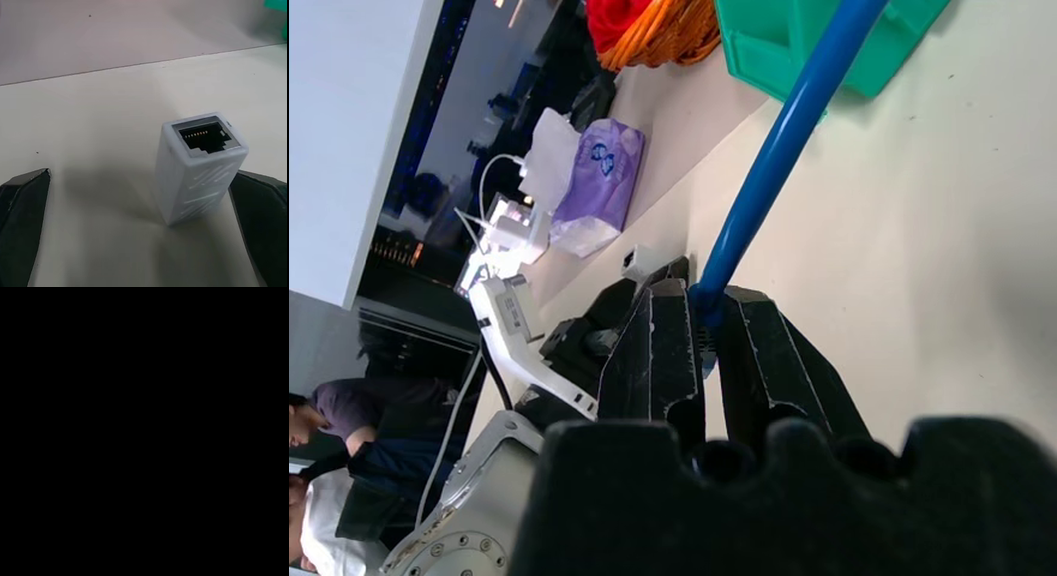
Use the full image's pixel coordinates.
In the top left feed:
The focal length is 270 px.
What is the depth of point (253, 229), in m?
0.080
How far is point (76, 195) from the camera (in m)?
0.103
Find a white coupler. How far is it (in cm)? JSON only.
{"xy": [199, 168], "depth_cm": 7.5}
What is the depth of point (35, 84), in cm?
14.7
